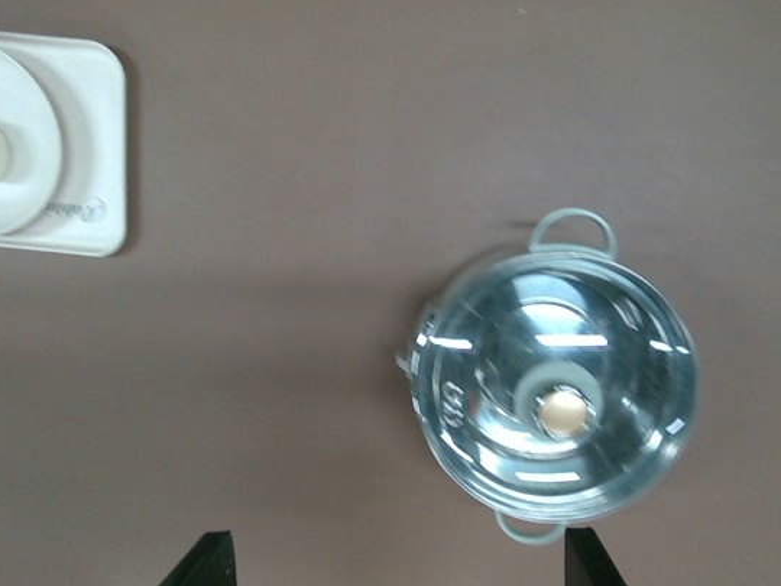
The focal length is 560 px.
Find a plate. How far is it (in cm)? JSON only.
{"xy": [10, 102], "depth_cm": 59.2}
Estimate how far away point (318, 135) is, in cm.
58.2
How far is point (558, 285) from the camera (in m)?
0.549
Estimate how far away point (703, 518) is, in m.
0.633
